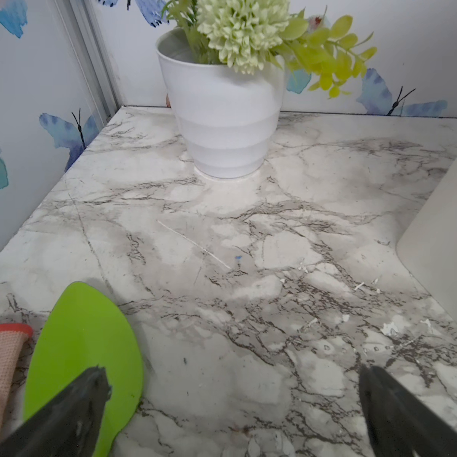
horizontal and vertical gripper correction for the white flower pot near (226,105) ... Right 0.0 inches, then up 3.2 inches
offset from gripper axis to the potted plant near (226,53) ... Right 0.0 inches, then up 4.4 inches
jaw tips to the white flower pot near (226,105) forward along the tool axis ... 7.0 inches
forward reach from the gripper tips to the potted plant near (226,53) ... 5.6 inches
